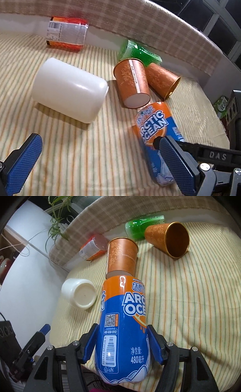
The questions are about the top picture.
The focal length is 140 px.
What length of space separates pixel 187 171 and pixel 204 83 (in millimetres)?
689

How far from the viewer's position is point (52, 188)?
0.444 ft

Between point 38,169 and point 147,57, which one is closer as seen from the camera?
point 38,169

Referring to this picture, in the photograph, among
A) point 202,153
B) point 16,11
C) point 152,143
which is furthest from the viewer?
point 16,11

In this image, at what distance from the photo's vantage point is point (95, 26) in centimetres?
35.6

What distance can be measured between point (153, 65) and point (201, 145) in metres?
0.274

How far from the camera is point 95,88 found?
189 millimetres

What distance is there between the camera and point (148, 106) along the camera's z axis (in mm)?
236

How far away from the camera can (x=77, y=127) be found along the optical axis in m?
0.214

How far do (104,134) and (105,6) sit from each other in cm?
31.6

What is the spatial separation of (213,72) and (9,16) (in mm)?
845

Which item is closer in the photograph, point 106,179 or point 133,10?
point 106,179

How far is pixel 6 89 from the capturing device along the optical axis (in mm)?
192

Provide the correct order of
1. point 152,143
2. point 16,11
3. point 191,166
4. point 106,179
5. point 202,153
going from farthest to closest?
1. point 16,11
2. point 152,143
3. point 106,179
4. point 202,153
5. point 191,166

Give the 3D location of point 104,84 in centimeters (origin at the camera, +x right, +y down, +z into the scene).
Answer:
(-2.2, -1.9, 20.4)

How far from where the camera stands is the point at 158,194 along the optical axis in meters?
0.189

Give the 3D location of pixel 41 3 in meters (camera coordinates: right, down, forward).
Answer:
(-0.196, -0.250, 0.274)

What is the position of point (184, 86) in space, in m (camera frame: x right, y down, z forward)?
(0.246, -0.040, 0.513)

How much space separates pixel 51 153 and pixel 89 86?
0.106 meters

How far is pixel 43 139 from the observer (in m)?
0.174

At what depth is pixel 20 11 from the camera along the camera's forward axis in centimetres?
27.1

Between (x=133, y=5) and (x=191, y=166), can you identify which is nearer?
(x=191, y=166)

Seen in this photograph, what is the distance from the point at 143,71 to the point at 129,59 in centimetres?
3.8
